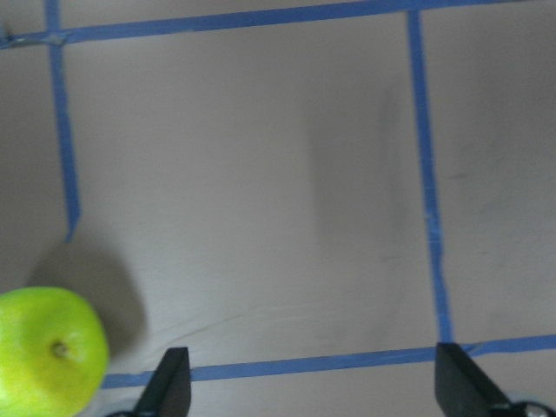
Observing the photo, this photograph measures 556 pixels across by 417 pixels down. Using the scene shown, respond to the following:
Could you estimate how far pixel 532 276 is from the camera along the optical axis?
0.900 ft

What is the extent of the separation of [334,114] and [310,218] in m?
0.072

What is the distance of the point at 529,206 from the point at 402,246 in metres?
0.090

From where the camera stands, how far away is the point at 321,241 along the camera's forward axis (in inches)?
10.84

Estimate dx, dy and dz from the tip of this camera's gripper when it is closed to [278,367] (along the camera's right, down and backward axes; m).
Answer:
(-0.013, 0.052, -0.119)

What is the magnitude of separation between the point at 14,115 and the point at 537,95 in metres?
0.355

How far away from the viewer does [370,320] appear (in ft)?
0.908

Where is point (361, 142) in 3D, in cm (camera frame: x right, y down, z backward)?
(5.5, -4.4, -27.2)

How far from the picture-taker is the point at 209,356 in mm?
279

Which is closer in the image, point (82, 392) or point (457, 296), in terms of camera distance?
point (82, 392)

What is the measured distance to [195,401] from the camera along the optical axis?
0.281 metres

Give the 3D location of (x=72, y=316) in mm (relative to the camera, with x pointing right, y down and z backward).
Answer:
(-129, 68, -252)

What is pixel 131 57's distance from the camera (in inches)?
10.72

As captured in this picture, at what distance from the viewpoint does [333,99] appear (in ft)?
0.891

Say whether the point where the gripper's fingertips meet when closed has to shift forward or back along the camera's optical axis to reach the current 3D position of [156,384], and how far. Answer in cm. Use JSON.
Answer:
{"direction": "back", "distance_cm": 4.1}

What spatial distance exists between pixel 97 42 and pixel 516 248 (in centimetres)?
31.6

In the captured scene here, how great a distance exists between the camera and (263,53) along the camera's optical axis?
27.1cm

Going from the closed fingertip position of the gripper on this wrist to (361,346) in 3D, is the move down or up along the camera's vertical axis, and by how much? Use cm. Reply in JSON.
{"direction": "down", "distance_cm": 3.7}

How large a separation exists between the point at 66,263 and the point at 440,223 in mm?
257

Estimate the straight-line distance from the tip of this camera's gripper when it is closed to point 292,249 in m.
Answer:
0.119

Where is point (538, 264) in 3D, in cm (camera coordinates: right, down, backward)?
(17.6, 3.8, -27.4)

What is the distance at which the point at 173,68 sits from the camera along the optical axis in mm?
272

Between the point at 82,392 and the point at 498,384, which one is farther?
the point at 498,384

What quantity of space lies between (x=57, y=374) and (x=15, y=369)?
0.076ft
